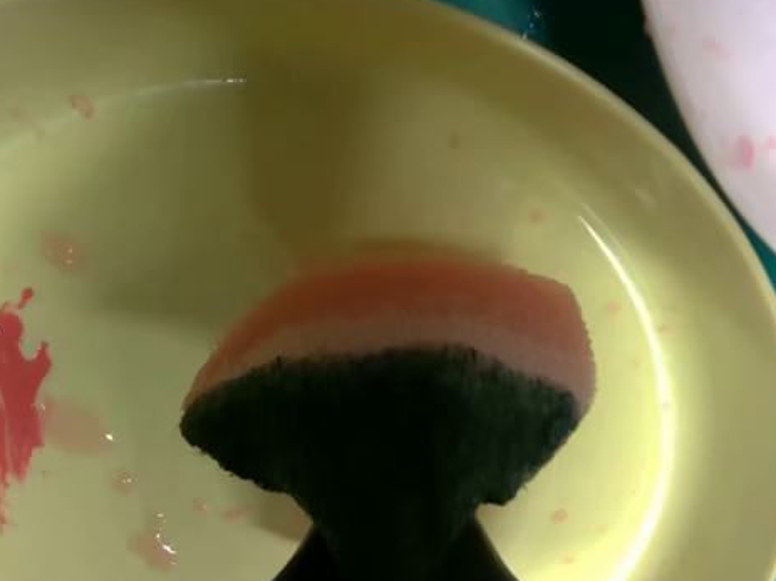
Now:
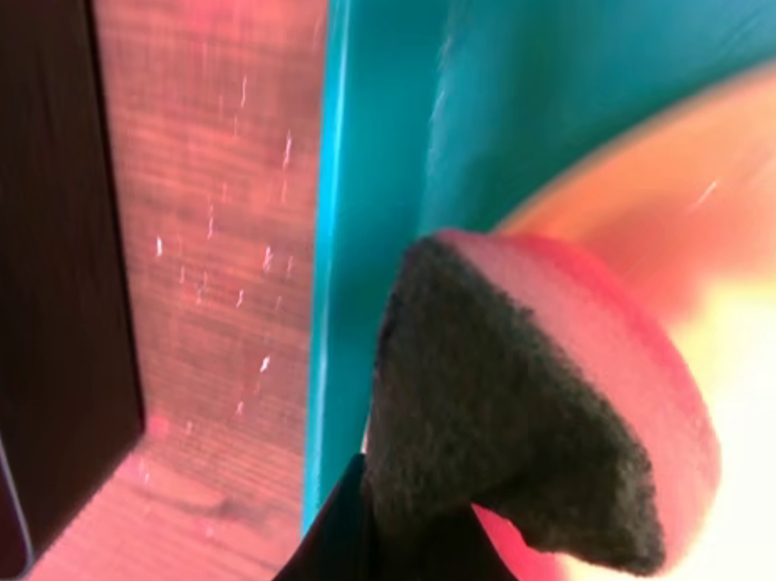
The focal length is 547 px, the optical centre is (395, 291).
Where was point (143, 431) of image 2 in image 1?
out of view
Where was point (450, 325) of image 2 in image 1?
moved
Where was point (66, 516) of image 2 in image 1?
out of view
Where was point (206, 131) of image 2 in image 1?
out of view
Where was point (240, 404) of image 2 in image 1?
out of view
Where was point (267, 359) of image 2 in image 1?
out of view
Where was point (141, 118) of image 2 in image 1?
out of view
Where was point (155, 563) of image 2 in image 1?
out of view
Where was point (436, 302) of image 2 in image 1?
moved
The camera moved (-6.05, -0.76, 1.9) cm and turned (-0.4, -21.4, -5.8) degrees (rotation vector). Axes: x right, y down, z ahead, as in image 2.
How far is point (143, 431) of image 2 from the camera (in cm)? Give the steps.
In image 1: out of view, so can't triangulate
Depth by eye ≈ 16.2 cm
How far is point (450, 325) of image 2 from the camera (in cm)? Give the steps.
In image 1: it moved, so can't triangulate
Depth by eye ≈ 7.4 cm
